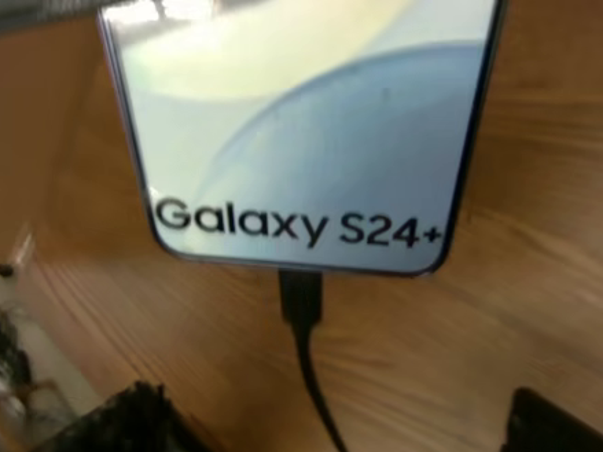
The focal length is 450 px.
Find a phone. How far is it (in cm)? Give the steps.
Position in the image: (300, 102)
Opposite edges: (129, 138), (473, 138)
Size in the image = 473 - 129 = 344 px
Real size: about 6.9 cm
Distance from the camera = focal length * real size / size in the image = 450 * 6.9 / 344 = 9.0 cm
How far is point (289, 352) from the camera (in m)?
0.466
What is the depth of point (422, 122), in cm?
8.5
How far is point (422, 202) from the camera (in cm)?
9.5
